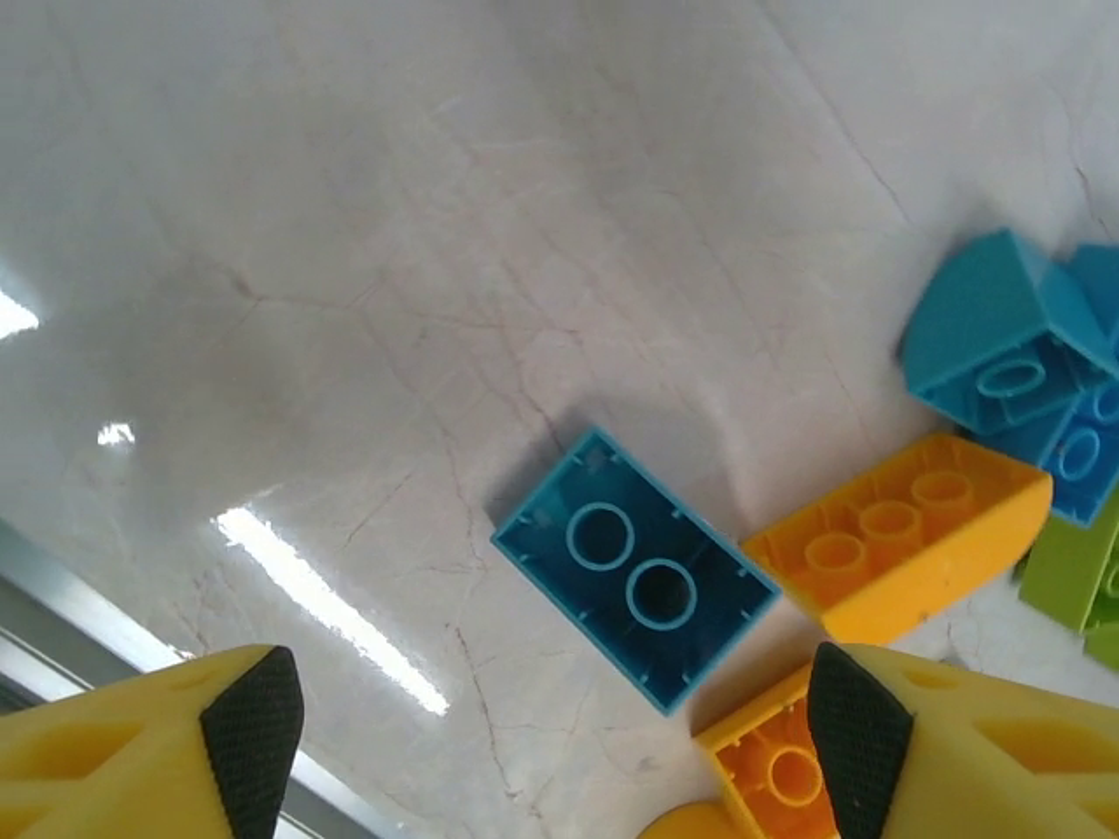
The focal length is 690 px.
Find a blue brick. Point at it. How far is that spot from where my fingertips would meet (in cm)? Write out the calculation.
Where the fingertips would meet: at (555, 681), depth ≈ 9.3 cm
Blue brick: at (654, 586), depth ≈ 13.4 cm
Ahead = object depth − fingertip depth = 13.4 − 9.3 = 4.1 cm
Right of the fingertips ≈ 2.0 cm
Down from the fingertips ≈ -0.3 cm
Distance = √(ahead² + right² + down²) = √(4.1² + 2.0² + (-0.3)²) = 4.6 cm
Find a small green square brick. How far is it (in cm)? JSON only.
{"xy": [1070, 581], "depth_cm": 19.2}
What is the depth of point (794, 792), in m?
0.16
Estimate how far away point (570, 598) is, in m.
0.14
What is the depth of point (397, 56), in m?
0.11
